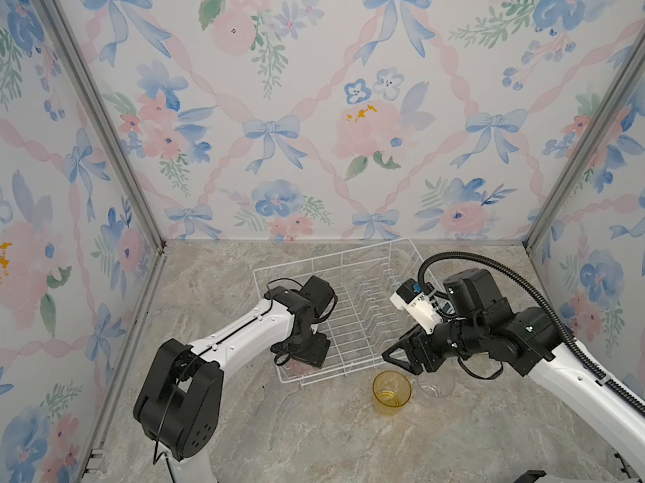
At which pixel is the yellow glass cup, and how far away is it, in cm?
(391, 390), 91.2 cm
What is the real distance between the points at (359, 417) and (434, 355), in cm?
33.0
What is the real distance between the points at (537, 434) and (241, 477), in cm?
65.3
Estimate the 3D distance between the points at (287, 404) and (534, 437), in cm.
55.4
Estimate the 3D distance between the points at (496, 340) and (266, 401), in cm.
57.0
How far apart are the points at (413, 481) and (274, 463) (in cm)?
29.2
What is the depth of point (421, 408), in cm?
89.8
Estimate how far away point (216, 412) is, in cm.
50.6
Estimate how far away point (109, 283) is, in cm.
100.4
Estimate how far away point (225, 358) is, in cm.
50.4
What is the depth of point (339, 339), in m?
1.006
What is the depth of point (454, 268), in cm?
117.3
